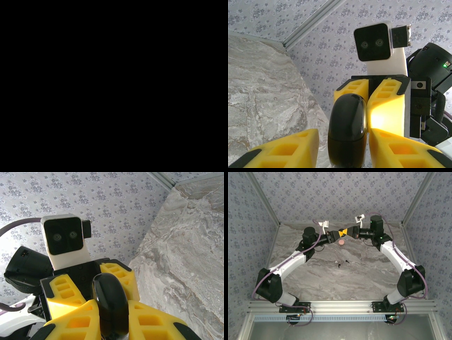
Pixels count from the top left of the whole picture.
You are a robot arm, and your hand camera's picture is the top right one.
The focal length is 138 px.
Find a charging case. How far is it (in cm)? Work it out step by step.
Pixel: (346, 129)
Edge pixels: (328, 130), (366, 130)
Apparent span = 366 − 328 = 38 px
True span ≈ 2.1 cm
Distance from the camera = focal length × true span / apparent span = 138 × 2.1 / 38 = 7.6 cm
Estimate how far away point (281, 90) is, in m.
0.532
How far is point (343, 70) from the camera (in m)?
0.711
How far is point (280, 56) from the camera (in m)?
0.642
